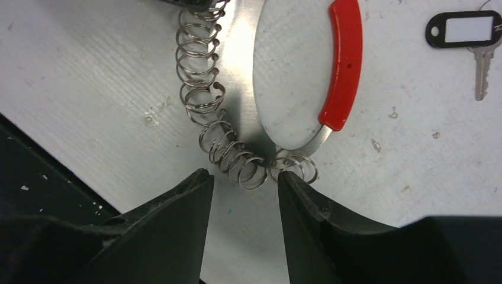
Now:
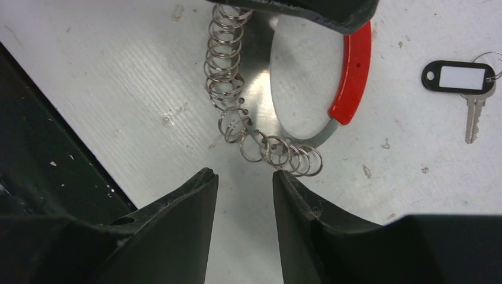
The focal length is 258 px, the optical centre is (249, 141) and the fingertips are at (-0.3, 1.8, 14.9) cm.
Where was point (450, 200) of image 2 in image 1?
[463, 163]
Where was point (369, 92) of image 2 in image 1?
[370, 59]
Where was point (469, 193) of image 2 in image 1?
[482, 153]
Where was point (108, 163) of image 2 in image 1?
[89, 178]
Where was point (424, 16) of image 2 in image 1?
out of view
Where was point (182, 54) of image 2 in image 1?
[155, 40]
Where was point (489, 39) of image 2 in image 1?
out of view
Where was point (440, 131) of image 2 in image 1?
[449, 91]
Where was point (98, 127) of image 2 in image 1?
[70, 139]
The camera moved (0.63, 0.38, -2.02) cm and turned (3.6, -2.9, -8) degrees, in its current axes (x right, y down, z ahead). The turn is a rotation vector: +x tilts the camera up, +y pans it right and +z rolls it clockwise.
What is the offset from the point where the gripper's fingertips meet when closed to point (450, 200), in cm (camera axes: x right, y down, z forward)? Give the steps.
In image 1: (463, 163)
Lens distortion: small
Corrected for the turn = (463, 163) rotated by (-3.6, 2.9, 8) degrees = (482, 213)
Parallax in x = 482 − 450 = 32 px
Pixels from centre = 482 − 249 = 233 px
Depth = (focal length × move right − pixels from centre × move ahead) / parallax = (258 × 0.63 − 233 × (-2.02)) / 32 = (162.54 − (-470.66)) / 32 = 633.2 / 32 = 19.8 cm
Right of the camera ≈ 15.7 cm
Down from the camera ≈ 4.6 cm
Offset = (right, down, depth) − fingertips = (15.7, 4.6, 19.8) − (-0.3, 1.8, 14.9) = (16.0, 2.8, 4.9) cm
Is that point where the fingertips would close? no
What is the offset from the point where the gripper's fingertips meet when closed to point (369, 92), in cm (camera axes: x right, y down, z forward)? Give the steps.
In image 1: (370, 59)
Lens distortion: small
Corrected for the turn = (370, 59) rotated by (-3.6, 2.9, 8) degrees = (394, 93)
Parallax in x = 394 − 369 = 25 px
Pixels from centre = 394 − 249 = 145 px
Depth = (focal length × move right − pixels from centre × move ahead) / parallax = (258 × 0.63 − 145 × (-2.02)) / 25 = (162.54 − (-292.9)) / 25 = 455.44 / 25 = 18.2 cm
Right of the camera = (x − centre x) × depth / focal length = (369 − 249) × 18.2 / 258 = 8.5 cm
Down from the camera = (y − centre y) × depth / focal length = (92 − 141) × 18.2 / 258 = -3.5 cm
Offset = (right, down, depth) − fingertips = (8.5, -3.5, 18.2) − (-0.3, 1.8, 14.9) = (8.8, -5.3, 3.3) cm
Is that point where the fingertips would close? no
